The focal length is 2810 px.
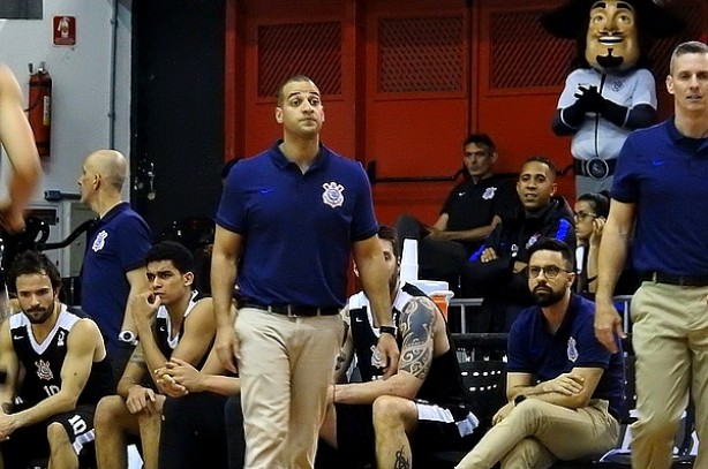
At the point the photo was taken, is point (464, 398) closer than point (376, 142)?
Yes

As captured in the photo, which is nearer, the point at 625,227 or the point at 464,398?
the point at 625,227

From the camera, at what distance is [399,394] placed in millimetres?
15113

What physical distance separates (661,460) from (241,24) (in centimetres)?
1338

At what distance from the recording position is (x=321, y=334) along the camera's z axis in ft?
44.6

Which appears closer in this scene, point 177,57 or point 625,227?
point 625,227

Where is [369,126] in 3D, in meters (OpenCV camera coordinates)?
(0.14, -0.95, 24.60)

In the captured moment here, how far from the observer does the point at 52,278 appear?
16.8 m

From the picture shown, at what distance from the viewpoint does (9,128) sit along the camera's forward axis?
7849mm

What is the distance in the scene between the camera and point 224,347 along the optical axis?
44.1 ft

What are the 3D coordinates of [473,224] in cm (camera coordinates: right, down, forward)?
(92, -8, 2170)

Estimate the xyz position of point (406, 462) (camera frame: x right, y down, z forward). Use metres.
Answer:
(0.28, 1.20, 14.76)

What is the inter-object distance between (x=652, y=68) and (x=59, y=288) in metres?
6.37

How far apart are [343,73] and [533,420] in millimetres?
10512

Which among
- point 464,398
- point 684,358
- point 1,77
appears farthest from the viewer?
point 464,398

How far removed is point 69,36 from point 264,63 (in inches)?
69.3

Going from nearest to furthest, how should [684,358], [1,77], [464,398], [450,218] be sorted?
[1,77] < [684,358] < [464,398] < [450,218]

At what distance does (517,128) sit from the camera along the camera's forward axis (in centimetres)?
2360

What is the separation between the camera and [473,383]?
54.0ft

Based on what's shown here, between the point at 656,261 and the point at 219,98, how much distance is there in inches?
523

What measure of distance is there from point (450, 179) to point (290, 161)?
33.2 ft

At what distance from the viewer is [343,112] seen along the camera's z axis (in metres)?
24.5

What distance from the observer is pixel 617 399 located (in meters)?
15.1
